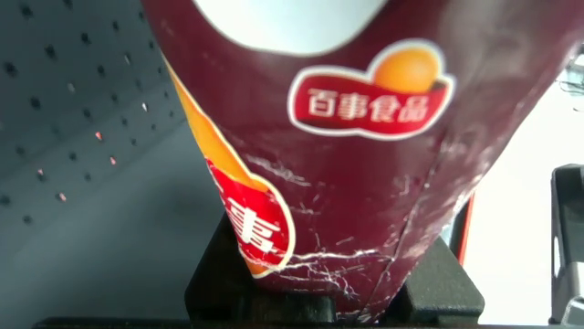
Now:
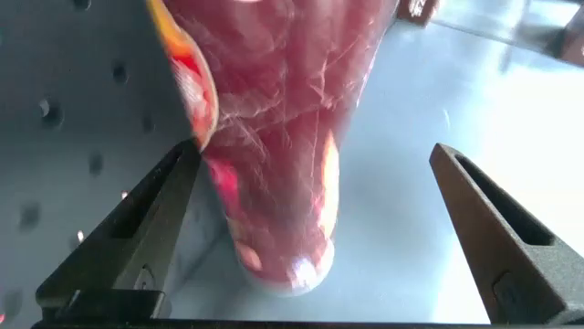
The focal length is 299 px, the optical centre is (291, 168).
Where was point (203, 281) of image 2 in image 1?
[148, 161]
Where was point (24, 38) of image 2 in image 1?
out of view
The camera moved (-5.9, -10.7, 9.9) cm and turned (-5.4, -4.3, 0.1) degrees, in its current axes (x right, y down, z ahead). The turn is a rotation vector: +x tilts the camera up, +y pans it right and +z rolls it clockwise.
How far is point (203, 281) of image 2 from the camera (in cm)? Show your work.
In image 1: (148, 161)
Lens distortion: small
Without the rotation = (148, 161) rotated by (5.4, 4.3, -0.1) degrees = (174, 134)
Disparity in y = 134 - 281 = -147 px
Pixels from centre = 134 - 168 = -34 px
Depth = (focal length · move down - pixels from centre · move ahead) / disparity = (299 · (-10.7) - (-34) · 9.9) / (-147) = (-3199.3 - (-336.6)) / (-147) = -2862.7 / (-147) = 19.5 cm
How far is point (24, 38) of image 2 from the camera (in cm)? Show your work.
In image 1: out of view, so can't triangulate
Estimated depth ≈ 7.5 cm
